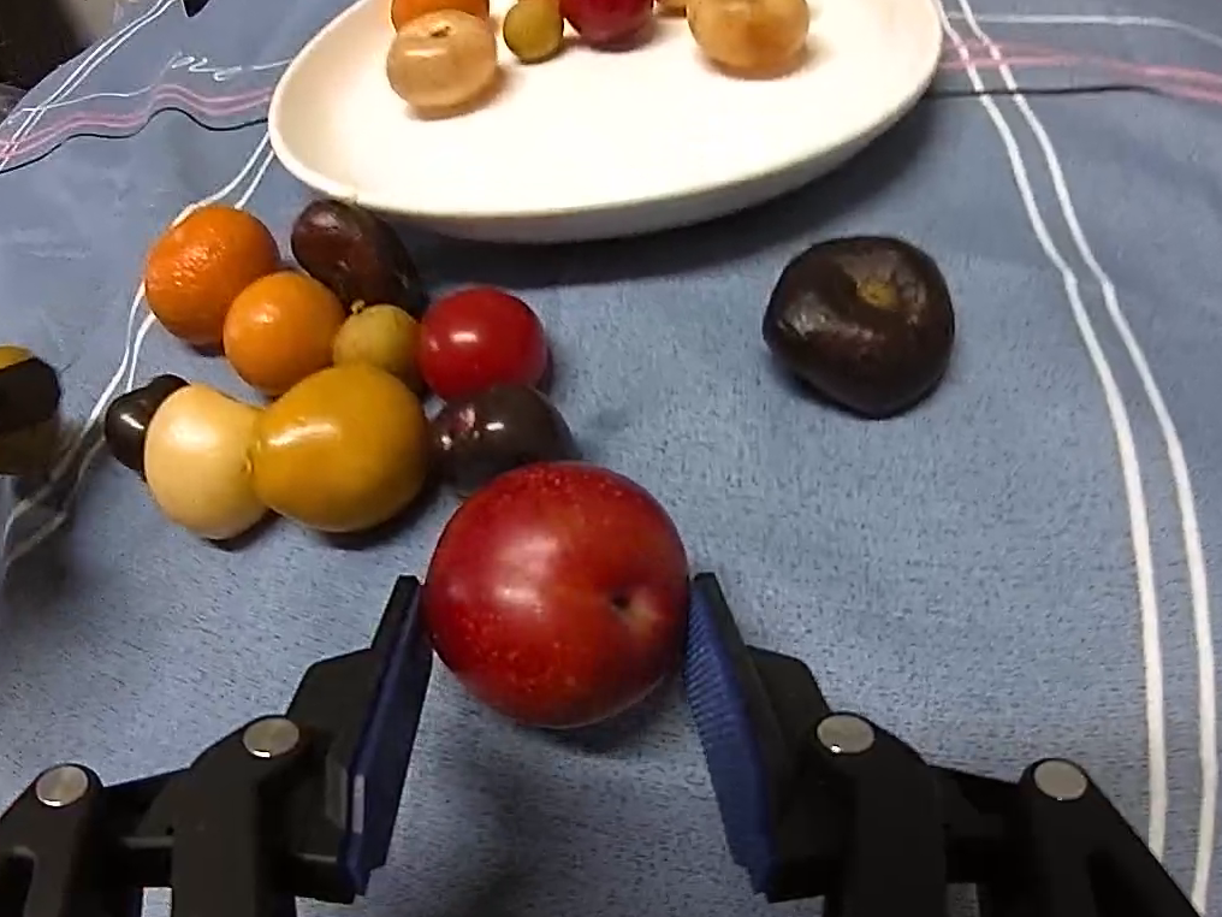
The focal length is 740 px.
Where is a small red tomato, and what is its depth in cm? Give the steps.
Location: (481, 336)
Edge pixels: (418, 350), (543, 330)
Apparent size = sqrt((543 - 418)**2 + (350 - 330)**2) = 127 px
Real size ~ 3.0 cm
Distance from the camera = focal length * real size / apparent size = 740 * 3.0 / 127 = 17.5 cm
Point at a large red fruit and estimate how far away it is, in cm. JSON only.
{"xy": [555, 586], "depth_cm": 10.5}
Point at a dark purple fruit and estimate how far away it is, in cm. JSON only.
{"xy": [126, 418], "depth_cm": 18.5}
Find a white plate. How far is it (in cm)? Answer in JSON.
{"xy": [587, 146], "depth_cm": 24.0}
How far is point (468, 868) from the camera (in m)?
0.118
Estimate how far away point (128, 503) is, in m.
0.192
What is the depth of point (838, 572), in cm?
14.1
